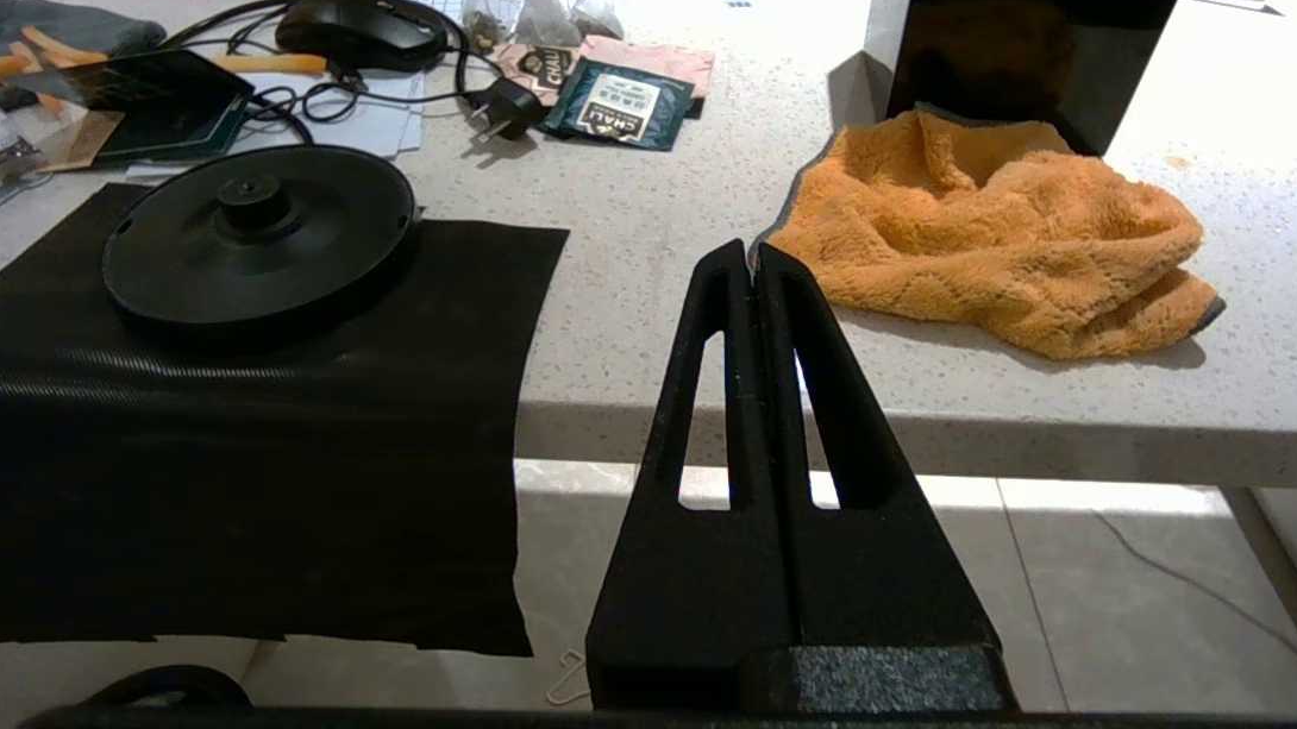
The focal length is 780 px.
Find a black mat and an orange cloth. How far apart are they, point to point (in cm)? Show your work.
Black mat: pixel (218, 444), depth ≈ 30.4 cm
Orange cloth: pixel (998, 228), depth ≈ 36.6 cm
Gap in the image plane ≈ 34.4 cm
Depth gap = 36.6 - 30.4 = 6.2 cm
Straight-line distance = sqrt(gap in the image plane^2 + depth gap^2) = sqrt(34.4^2 + 6.2^2) = 35.0 cm
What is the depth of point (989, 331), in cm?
33.7
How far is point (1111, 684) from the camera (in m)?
1.088
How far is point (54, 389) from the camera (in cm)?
29.9
